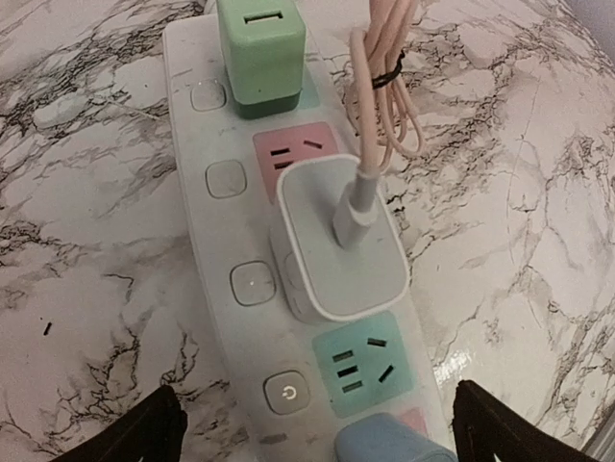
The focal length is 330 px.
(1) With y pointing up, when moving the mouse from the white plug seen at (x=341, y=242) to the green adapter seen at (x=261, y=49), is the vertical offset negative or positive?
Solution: positive
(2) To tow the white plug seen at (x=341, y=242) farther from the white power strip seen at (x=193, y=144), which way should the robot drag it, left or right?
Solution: right
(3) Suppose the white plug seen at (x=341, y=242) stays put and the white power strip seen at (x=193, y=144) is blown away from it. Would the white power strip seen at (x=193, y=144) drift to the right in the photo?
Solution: no
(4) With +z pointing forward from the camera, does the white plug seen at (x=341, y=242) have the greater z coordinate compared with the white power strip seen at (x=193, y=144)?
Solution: no
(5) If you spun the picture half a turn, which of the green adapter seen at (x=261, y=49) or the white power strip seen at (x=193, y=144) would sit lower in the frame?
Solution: the green adapter
